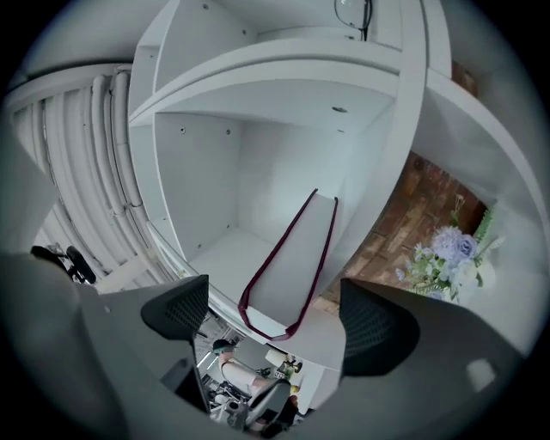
Distance from camera: which is greater, the spot at column 230, row 157 or the spot at column 179, row 229?

The spot at column 230, row 157

Compare the depth of the spot at column 236, row 127 and the spot at column 320, row 229. Which is farther?

The spot at column 236, row 127

distance from the spot at column 179, row 229 to the spot at column 320, row 229 (cm)? Round it.

Approx. 32 cm

Between the spot at column 153, row 211 and the spot at column 223, row 271, which is nearer the lens?

The spot at column 223, row 271

